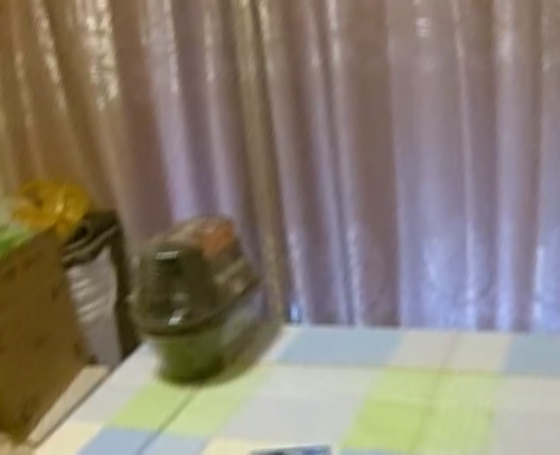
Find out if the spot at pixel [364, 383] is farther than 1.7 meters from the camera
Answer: no
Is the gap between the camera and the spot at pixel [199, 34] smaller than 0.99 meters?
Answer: no
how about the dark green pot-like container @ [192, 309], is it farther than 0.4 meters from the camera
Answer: yes
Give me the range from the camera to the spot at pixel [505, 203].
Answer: 1.575 meters
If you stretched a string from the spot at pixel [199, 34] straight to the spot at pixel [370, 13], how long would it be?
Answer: 0.448 meters
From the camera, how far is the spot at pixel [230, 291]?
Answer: 0.798 meters
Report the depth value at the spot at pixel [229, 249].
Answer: 0.821 meters
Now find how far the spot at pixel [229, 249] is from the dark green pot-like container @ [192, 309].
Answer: 0.108 meters
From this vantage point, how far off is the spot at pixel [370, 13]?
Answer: 1.579 meters
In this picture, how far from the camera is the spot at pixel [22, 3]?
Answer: 1.871 meters
